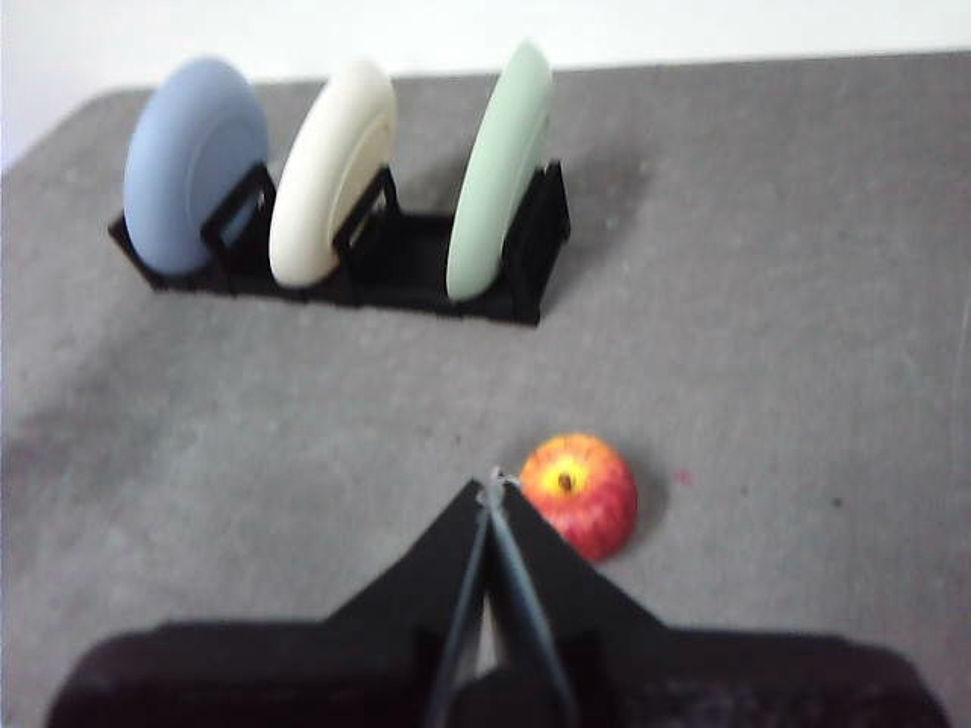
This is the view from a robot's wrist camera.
fingertip-to-apple lateral offset:
right 4 cm
forward fingertip travel left to the apple:
22 cm
